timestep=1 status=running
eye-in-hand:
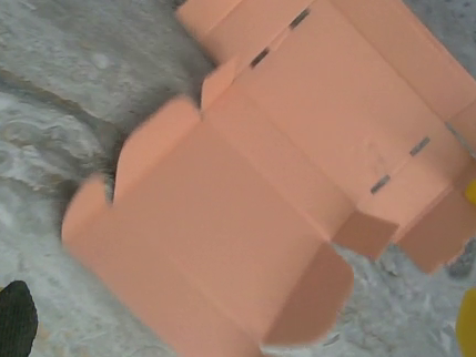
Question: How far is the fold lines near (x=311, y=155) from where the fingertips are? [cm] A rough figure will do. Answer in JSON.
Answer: {"result_cm": 28}

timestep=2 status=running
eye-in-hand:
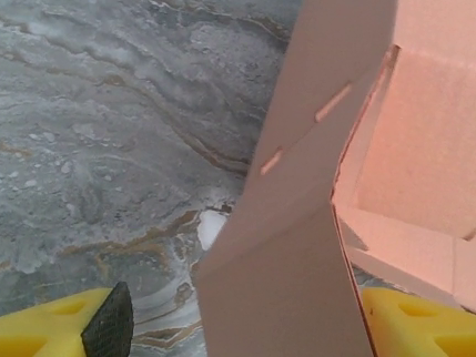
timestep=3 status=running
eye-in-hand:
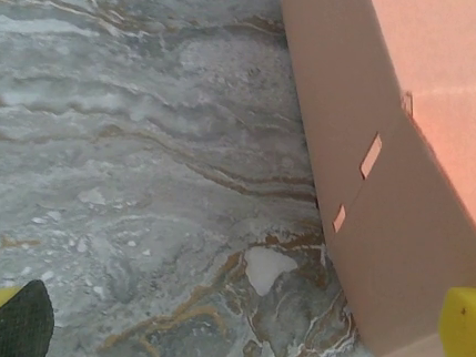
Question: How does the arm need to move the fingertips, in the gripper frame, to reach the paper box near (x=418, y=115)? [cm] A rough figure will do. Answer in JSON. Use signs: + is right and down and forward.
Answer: {"right_cm": 4, "down_cm": -3, "forward_cm": 3}

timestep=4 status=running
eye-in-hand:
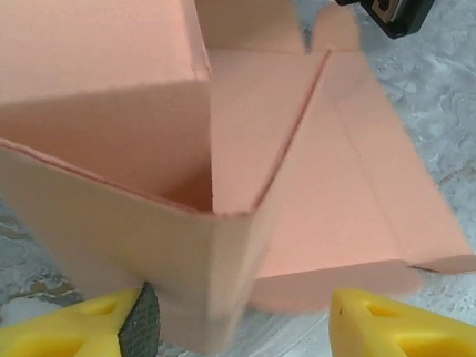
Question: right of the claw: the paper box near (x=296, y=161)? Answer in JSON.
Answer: {"result": true}

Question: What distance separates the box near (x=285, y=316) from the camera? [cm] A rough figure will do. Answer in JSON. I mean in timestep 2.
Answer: {"result_cm": 10}

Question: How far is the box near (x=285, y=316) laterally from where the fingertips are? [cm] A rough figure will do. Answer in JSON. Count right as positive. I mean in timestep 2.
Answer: {"right_cm": 1}

